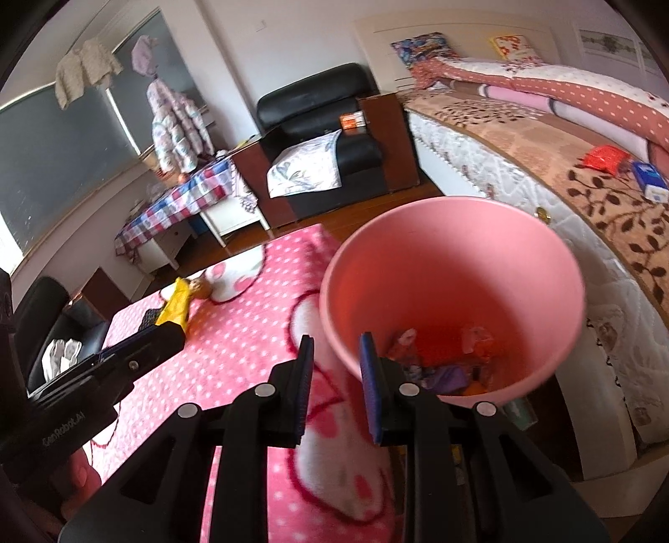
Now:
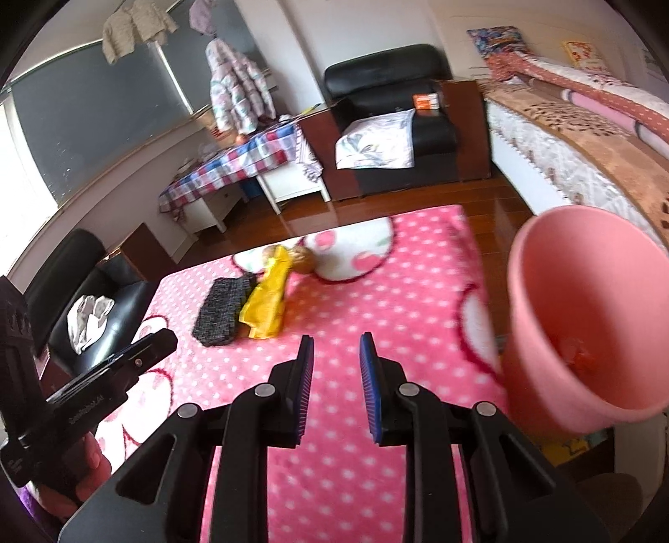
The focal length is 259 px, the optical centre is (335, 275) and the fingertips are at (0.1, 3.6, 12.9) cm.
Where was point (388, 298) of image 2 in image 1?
[252, 310]
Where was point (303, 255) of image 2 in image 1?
[199, 284]
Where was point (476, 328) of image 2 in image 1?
[302, 326]
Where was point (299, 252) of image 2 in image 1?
[196, 282]
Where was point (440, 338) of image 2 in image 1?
[277, 337]
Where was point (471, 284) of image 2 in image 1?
[308, 291]
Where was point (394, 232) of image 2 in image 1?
[265, 256]
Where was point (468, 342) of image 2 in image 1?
[293, 337]
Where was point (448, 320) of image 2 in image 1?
[284, 322]
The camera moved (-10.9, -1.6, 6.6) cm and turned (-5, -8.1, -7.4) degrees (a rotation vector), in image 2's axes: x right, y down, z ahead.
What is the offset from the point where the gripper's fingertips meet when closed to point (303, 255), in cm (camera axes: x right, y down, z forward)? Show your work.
In image 1: (199, 284)
Lens distortion: too large to triangulate
Depth ≈ 29.0 cm
Right of the camera = (x − centre x) × depth ÷ focal length = (303 − 335) × 29.0 ÷ 259 = -3.6 cm
Down from the camera = (y − centre y) × depth ÷ focal length = (255 − 275) × 29.0 ÷ 259 = -2.2 cm
From the fingertips = (right, down, depth) − fingertips = (-3.6, -2.2, 29.0) − (0.1, 3.6, 12.9) = (-3.7, -5.8, 16.1) cm
Is that point where the fingertips would close? no
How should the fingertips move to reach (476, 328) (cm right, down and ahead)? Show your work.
In image 1: (302, 326)
Lens distortion: too large to triangulate
Depth ≈ 17.2 cm
Right of the camera ≈ 10.7 cm
Down from the camera ≈ 4.0 cm
From the fingertips = (right, down, depth) − fingertips = (10.7, 4.0, 17.2) − (0.1, 3.6, 12.9) = (10.6, 0.4, 4.3) cm
Is that point where the fingertips would close? no
